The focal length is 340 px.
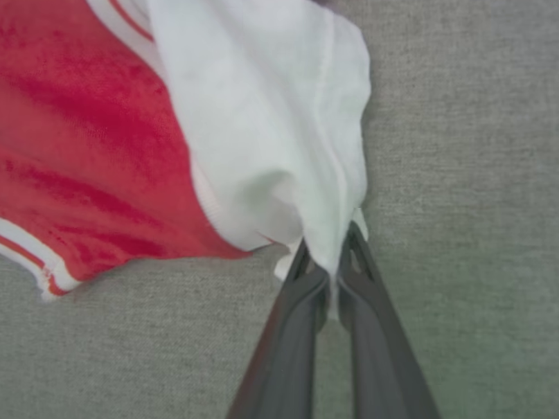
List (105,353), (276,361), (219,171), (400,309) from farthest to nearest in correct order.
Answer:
(105,353), (400,309), (219,171), (276,361)

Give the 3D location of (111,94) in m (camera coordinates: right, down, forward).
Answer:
(-0.059, -0.041, 0.128)

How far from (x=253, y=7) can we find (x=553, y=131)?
101 millimetres

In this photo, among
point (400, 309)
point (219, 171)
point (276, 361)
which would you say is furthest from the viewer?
point (400, 309)

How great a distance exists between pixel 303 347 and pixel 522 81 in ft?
0.366

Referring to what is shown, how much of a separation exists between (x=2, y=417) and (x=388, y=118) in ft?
0.660

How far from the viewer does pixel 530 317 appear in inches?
3.67

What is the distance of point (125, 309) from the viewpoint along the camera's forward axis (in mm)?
136

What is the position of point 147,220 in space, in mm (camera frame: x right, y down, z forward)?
(-47, 4, 130)

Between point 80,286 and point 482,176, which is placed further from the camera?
point 80,286

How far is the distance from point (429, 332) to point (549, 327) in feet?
0.119

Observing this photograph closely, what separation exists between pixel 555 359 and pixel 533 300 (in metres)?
0.018

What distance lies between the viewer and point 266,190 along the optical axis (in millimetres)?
86

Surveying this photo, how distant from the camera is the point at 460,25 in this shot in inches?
4.41

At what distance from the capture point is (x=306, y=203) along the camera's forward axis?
8.2cm

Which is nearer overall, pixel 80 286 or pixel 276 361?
pixel 276 361

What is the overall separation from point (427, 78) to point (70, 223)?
14.4cm

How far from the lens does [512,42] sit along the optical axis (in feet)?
0.347

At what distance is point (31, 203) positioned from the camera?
14.5cm

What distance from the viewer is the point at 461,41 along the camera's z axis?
0.364 ft

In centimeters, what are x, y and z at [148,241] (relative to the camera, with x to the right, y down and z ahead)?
(-4.7, 1.2, 13.1)

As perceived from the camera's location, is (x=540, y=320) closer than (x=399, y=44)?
Yes

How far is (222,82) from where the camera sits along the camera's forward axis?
8.1cm
